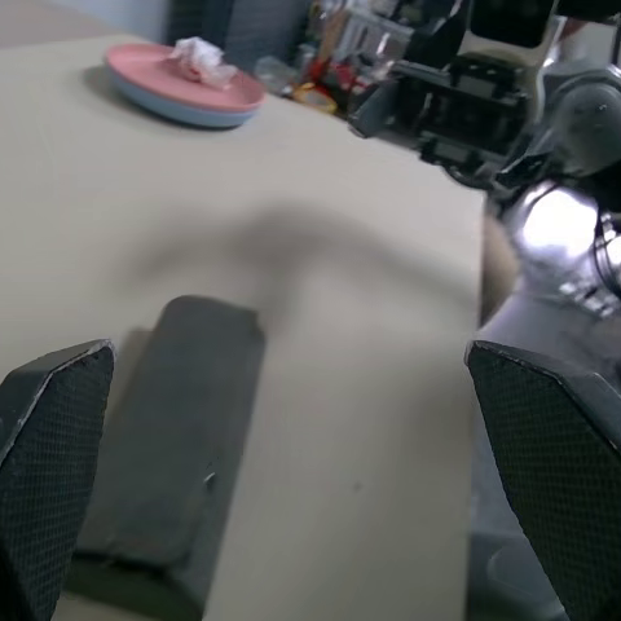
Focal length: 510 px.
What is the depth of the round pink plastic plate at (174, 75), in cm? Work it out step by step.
Real size ~ 18.7 cm
Edges: (106, 52), (259, 104)
Size in the image = sqrt((259 - 106)**2 + (104 - 52)**2) = 162 px
Distance = focal length * real size / size in the image = 510 * 18.7 / 162 = 58.9 cm
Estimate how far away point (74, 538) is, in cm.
7.9
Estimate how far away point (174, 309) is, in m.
0.271
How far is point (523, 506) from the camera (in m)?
0.083
